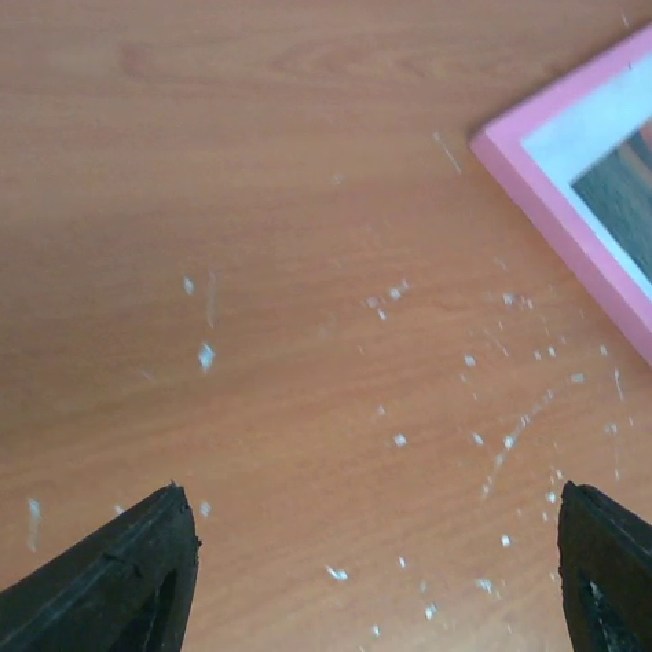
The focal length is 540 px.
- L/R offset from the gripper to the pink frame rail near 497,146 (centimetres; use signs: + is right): 8.3
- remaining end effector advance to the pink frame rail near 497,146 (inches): 12.4
